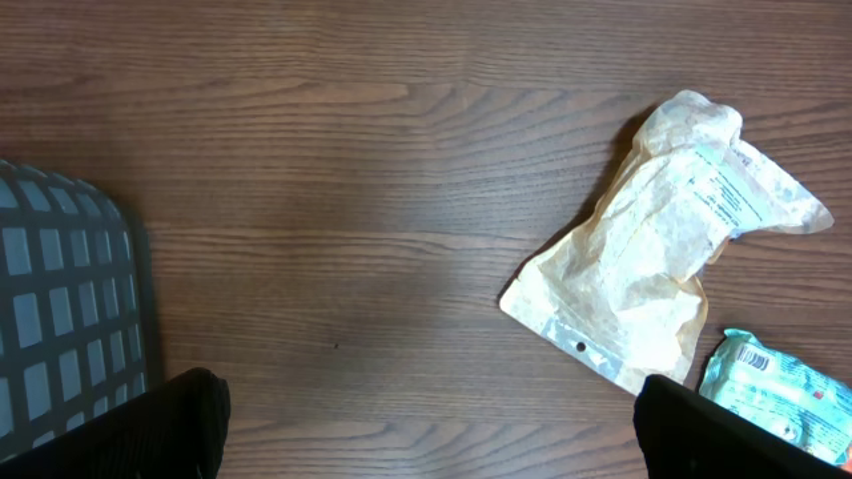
Which way should the wrist shift in the image, left or right, to go from hovering above the beige pouch to hovering above the blue-green packet at [762, 383]?
Answer:
right
Sorting by position in the frame with the lowest in the image listed first, which of the blue-green packet at [762, 383] or the beige pouch comes first?
Answer:
the blue-green packet
If every pixel's x is replaced by the image width minus x, which side of the blue-green packet at [762, 383] does the beige pouch land on, right or left?
Answer:
right
